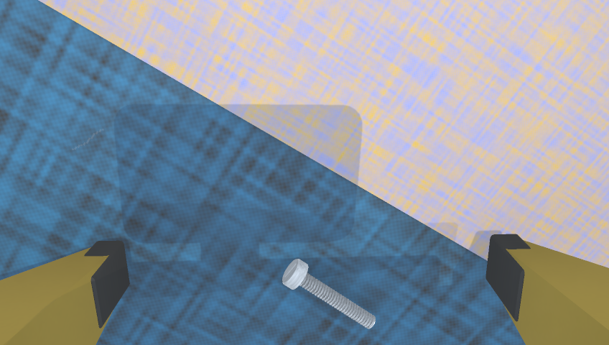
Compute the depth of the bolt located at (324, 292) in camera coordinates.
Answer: Approximately 12.4 cm
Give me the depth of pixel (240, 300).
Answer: Approximately 13.0 cm
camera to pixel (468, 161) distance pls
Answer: Approximately 11.8 cm
